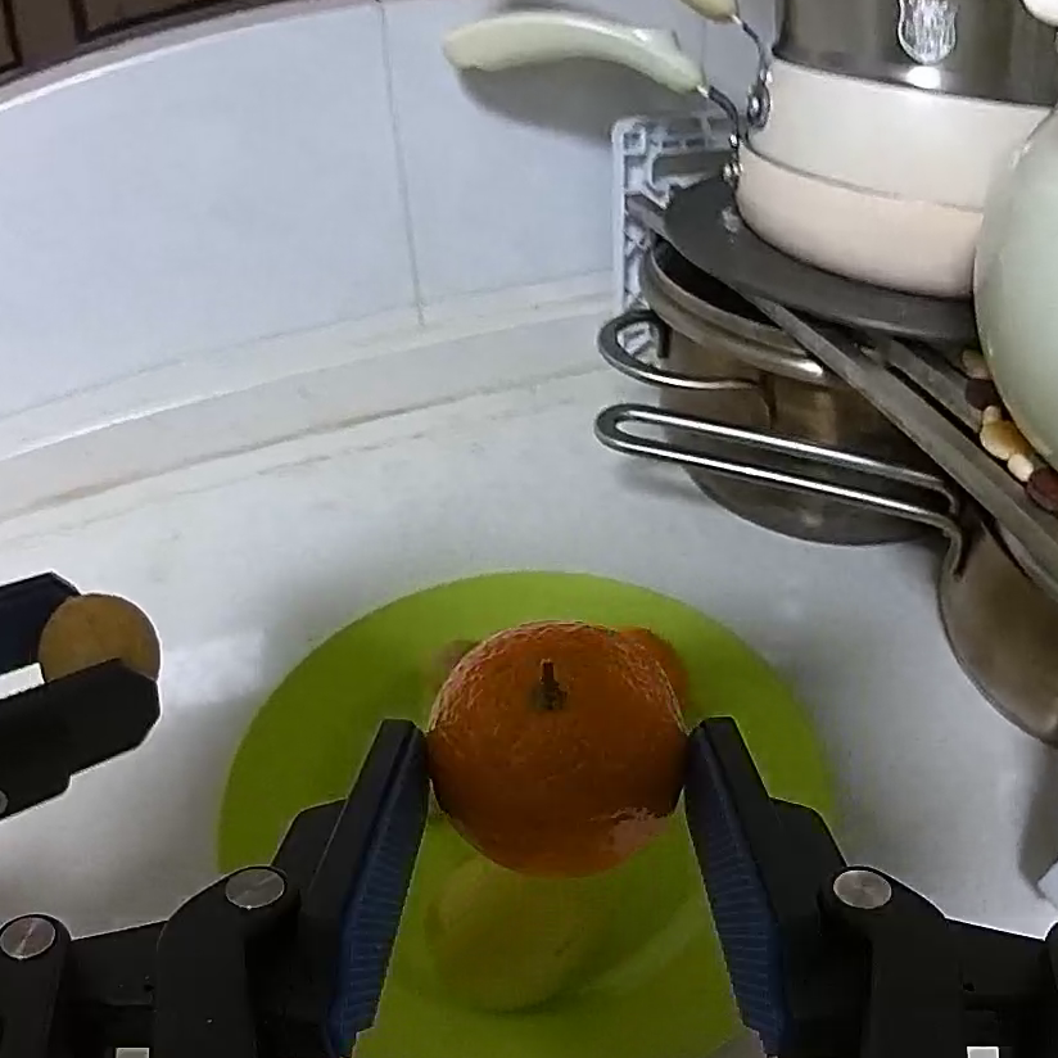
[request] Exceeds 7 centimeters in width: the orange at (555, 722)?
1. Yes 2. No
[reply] 2.
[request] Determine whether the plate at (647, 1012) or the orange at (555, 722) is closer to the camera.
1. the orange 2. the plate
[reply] 1.
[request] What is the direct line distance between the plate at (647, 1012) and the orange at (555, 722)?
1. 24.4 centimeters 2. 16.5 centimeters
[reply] 2.
